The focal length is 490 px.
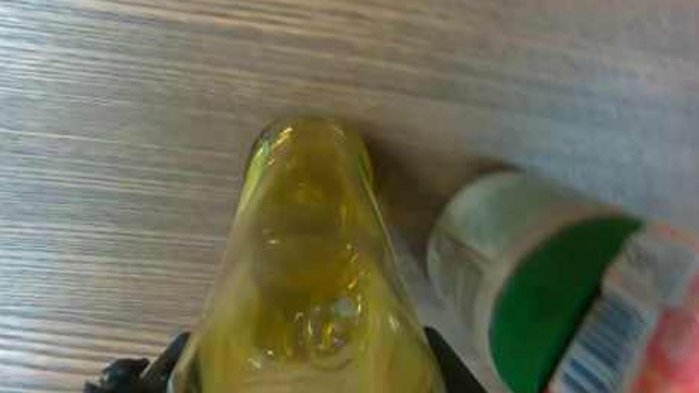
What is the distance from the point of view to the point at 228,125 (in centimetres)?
17.9

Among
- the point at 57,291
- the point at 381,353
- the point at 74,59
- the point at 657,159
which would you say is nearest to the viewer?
the point at 381,353

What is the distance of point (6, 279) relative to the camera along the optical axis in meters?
0.18

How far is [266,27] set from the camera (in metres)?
0.17

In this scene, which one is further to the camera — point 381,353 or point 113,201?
point 113,201

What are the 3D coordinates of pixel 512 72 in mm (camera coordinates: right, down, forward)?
(63, -48, 193)

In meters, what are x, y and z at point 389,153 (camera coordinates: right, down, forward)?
(0.015, -0.017, 0.193)

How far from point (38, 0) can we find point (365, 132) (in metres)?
0.12

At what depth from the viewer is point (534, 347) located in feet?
0.43

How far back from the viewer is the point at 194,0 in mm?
164

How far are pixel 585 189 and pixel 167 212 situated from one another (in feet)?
0.57

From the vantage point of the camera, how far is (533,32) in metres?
0.19

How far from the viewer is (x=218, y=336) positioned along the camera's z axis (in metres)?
0.07

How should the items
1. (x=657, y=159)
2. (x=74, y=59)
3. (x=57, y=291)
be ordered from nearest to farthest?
(x=74, y=59), (x=57, y=291), (x=657, y=159)

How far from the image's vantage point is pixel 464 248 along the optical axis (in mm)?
174

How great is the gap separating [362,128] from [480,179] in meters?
0.05

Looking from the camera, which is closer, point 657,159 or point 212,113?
point 212,113

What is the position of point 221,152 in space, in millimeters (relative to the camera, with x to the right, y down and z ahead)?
(-49, -17, 181)

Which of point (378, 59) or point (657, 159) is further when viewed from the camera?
point (657, 159)

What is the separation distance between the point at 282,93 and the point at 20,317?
0.450ft

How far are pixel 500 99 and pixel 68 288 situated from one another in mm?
186

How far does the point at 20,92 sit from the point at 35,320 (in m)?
0.09

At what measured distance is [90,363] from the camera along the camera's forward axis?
0.640 ft
